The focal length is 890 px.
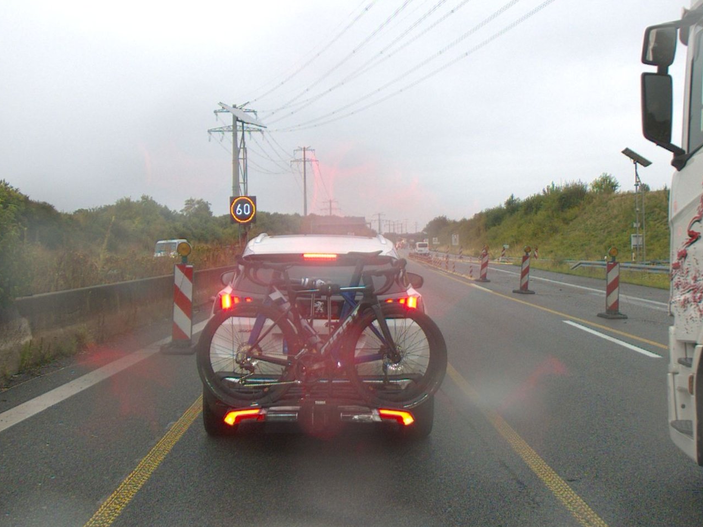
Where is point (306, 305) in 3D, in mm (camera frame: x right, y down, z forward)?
(-319, 281, 6315)

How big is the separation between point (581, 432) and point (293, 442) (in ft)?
9.18

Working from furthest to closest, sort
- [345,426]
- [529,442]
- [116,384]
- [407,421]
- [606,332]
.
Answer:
[606,332] > [116,384] > [529,442] > [407,421] > [345,426]

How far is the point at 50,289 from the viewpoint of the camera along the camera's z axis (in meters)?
12.4

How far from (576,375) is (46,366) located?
636 cm

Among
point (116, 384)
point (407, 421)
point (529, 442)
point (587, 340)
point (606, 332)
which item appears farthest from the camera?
point (606, 332)

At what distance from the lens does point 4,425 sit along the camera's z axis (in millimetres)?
7414

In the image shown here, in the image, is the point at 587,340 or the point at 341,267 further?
the point at 587,340

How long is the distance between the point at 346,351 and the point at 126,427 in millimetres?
2295

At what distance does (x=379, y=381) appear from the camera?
6.17 meters

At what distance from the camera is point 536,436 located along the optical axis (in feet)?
23.7

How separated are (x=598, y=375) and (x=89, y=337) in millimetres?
6902

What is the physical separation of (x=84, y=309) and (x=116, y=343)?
0.79 metres

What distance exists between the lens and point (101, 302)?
13.9 m

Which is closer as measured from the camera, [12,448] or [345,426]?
[345,426]

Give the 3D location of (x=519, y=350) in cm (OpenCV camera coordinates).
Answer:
(244, 121, 1298)

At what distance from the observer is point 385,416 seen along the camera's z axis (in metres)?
5.76

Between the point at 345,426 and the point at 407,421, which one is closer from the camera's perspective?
the point at 345,426

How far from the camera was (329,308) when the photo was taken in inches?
249

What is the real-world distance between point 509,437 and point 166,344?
275 inches

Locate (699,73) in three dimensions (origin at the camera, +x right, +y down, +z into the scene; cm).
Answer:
(199, -103, 509)

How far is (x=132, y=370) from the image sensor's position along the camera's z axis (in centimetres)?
1062

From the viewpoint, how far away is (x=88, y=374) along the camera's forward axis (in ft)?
33.9
